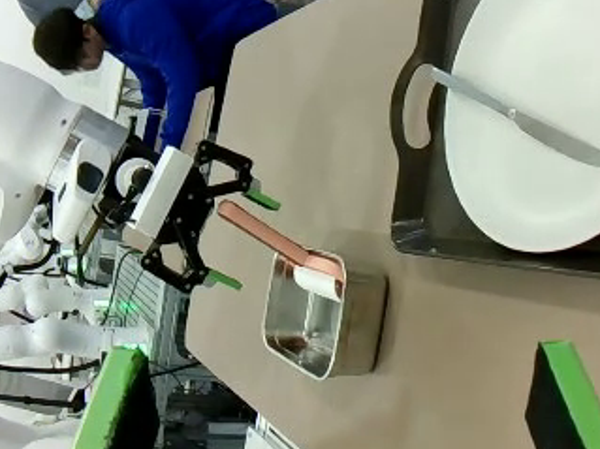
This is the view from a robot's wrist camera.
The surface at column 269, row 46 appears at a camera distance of 1.11m.
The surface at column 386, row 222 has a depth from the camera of 0.71m.
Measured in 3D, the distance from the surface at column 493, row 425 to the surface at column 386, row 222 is 0.26m.
